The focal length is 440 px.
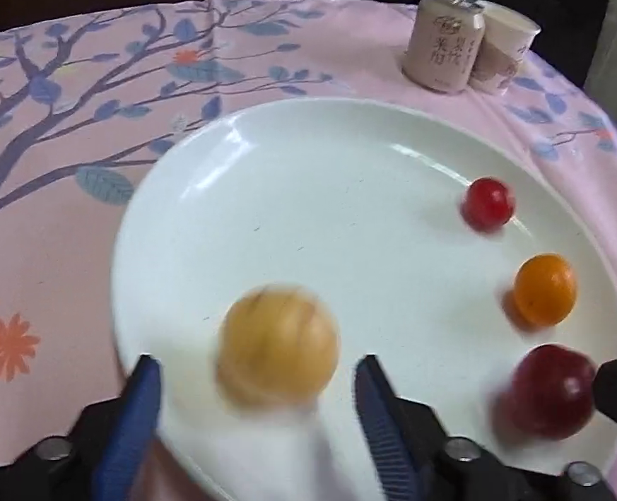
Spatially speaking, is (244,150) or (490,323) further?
(244,150)

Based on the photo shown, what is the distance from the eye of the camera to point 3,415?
13.7 centimetres

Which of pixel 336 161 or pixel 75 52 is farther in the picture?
pixel 75 52

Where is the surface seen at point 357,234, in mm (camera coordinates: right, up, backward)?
(26, 9, -229)

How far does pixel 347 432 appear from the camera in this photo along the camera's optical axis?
0.157 metres

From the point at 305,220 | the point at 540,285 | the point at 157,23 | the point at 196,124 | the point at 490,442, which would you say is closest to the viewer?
the point at 490,442

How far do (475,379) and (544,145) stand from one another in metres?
0.263

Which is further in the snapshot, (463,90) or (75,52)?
(463,90)

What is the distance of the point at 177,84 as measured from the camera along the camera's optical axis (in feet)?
1.025

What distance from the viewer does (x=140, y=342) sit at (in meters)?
0.138

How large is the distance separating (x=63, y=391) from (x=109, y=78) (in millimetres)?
261

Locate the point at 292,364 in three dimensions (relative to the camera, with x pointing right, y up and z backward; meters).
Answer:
(-0.005, -0.036, -0.136)

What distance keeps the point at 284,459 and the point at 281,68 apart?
309 mm

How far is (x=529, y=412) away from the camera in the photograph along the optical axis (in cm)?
13.9

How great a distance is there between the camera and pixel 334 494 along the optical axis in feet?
0.449

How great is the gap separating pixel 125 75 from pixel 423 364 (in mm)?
306

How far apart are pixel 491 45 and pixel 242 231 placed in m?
0.323

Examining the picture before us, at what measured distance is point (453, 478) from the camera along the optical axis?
72mm

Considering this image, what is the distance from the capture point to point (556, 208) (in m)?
0.241

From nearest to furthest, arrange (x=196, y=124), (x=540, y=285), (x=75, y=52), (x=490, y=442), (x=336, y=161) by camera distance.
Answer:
(x=490, y=442) < (x=540, y=285) < (x=336, y=161) < (x=196, y=124) < (x=75, y=52)

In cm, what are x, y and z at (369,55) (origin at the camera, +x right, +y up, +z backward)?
(6.5, 19.4, -40.3)

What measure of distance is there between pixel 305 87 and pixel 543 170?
0.208 metres

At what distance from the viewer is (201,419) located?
13.5cm
